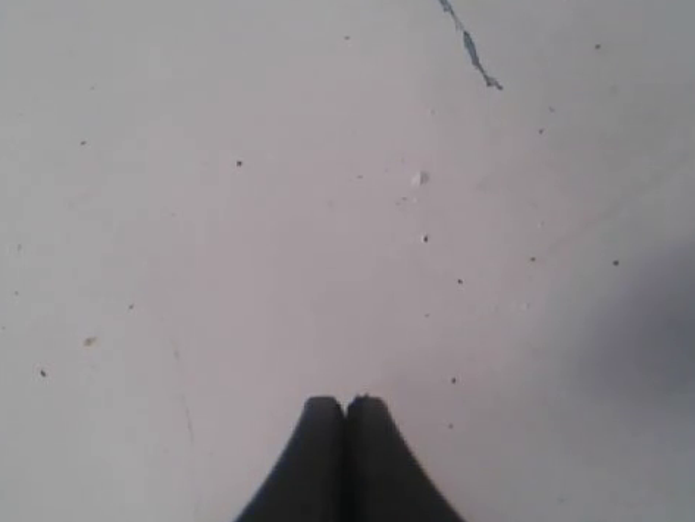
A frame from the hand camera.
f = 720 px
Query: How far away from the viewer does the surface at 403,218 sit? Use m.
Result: 0.18 m
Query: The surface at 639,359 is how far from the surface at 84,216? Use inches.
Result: 6 in
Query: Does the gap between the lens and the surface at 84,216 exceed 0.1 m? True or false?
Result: True
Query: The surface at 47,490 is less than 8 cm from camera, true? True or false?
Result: False
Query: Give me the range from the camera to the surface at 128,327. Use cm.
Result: 18 cm
